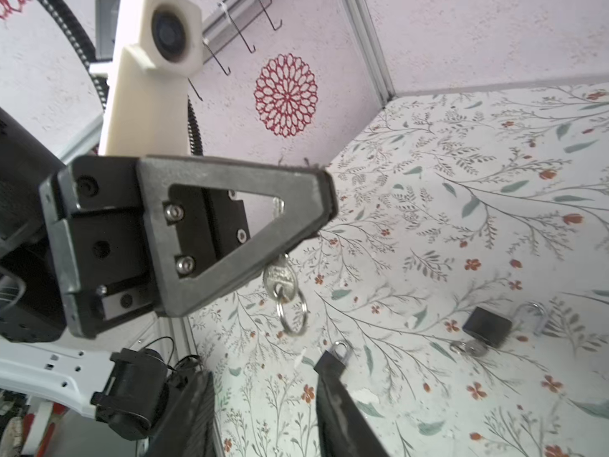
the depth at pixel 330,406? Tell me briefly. 78 mm, roughly.
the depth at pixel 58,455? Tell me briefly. 502 mm, roughly.
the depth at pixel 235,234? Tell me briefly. 137 mm, roughly.
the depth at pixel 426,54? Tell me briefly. 658 mm, roughly.
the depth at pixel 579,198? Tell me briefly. 365 mm, roughly.
